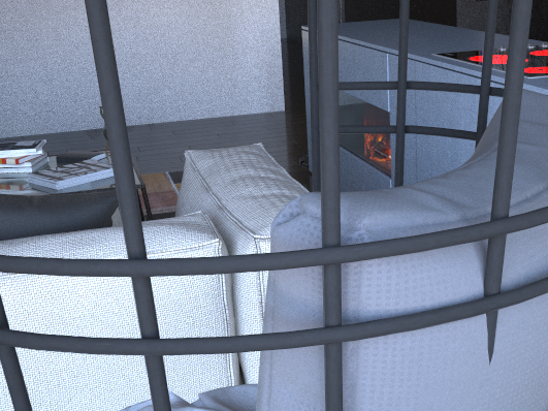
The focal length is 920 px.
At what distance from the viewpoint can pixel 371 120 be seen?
4177 mm

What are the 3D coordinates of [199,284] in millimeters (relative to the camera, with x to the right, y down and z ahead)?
(-165, 177, 2052)

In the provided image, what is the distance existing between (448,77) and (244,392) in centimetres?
231

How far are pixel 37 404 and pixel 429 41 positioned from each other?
8.38ft

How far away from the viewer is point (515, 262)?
65cm

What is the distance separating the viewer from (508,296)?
622 mm

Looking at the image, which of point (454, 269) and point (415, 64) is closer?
point (454, 269)

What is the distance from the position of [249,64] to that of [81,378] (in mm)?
5441

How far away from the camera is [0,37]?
6760 mm

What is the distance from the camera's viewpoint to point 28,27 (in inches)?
267

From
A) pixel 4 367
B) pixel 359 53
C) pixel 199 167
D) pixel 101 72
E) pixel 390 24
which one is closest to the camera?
pixel 101 72

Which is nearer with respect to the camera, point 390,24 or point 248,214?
point 248,214

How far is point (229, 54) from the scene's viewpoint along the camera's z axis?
283 inches

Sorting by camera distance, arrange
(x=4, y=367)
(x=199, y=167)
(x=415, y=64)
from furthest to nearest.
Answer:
(x=415, y=64) > (x=199, y=167) > (x=4, y=367)

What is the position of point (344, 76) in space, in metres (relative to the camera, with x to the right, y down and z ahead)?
(0.34, -0.62, 4.44)

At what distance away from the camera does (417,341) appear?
0.61 m

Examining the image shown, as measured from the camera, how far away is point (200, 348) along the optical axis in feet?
1.91

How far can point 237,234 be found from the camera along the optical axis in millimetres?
2169

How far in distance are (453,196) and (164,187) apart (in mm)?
4546

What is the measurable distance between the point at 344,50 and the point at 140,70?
9.86ft

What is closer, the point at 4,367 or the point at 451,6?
the point at 4,367

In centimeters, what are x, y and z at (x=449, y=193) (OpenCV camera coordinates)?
(13, -1, 67)

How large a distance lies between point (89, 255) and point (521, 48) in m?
1.58
